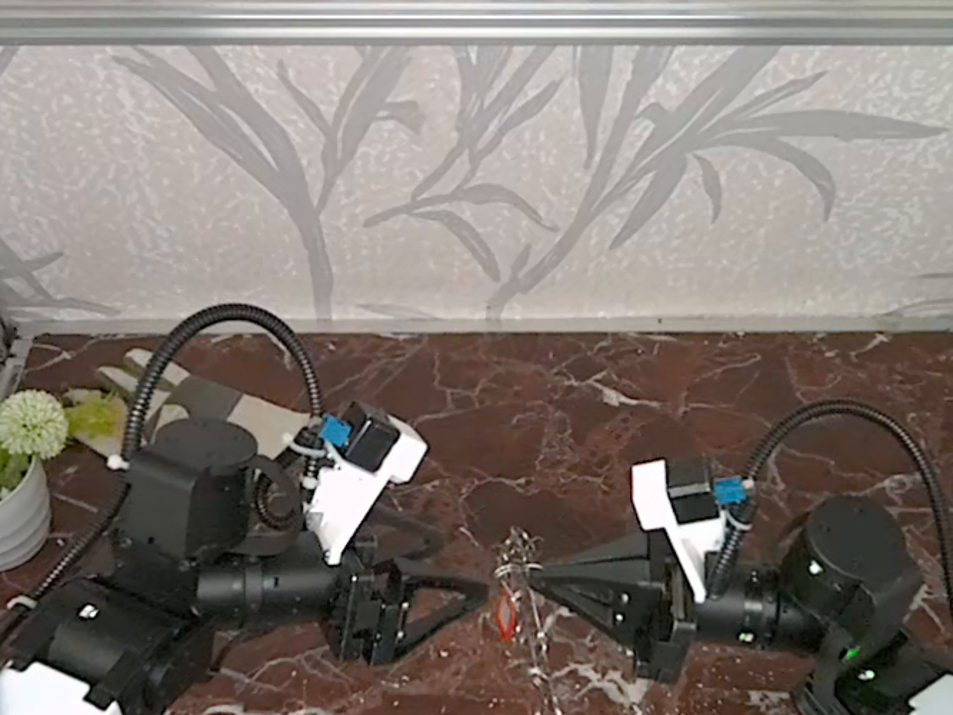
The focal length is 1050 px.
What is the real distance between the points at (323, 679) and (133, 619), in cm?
43.7
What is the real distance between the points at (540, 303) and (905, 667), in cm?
71.4
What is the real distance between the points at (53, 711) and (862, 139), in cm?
96.4
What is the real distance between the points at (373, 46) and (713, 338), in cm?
52.0
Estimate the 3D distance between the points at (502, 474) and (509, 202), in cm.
30.0
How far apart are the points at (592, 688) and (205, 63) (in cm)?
69.9
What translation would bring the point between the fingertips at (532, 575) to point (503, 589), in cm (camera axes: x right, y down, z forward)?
-1.9, 1.1, 0.6
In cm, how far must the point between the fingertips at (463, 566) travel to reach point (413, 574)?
8.3
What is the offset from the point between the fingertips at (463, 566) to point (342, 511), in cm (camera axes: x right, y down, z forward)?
-7.3, -4.3, -7.2
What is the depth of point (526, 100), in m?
1.063
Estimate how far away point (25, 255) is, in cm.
119.9
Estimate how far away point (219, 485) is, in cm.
57.4
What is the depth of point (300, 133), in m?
1.086
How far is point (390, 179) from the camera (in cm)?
113.4
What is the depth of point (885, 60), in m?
1.035
